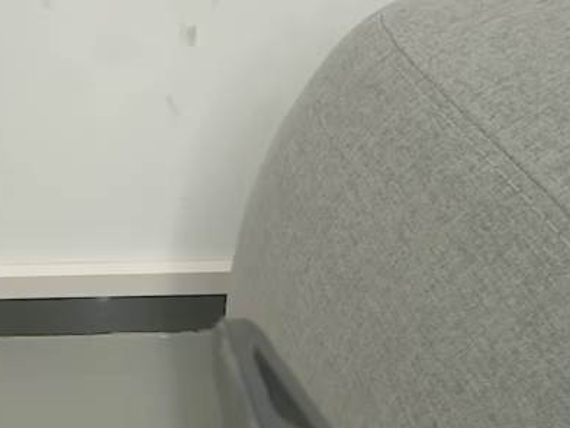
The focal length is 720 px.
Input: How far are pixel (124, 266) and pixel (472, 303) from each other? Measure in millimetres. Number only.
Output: 380
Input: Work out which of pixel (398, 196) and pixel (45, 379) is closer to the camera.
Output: pixel (398, 196)
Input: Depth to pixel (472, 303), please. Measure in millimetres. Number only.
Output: 210
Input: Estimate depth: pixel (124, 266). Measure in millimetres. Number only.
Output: 548
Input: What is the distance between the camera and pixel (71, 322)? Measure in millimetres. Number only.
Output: 563
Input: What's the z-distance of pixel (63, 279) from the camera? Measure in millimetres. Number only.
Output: 533
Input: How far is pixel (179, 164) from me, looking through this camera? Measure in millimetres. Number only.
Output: 517
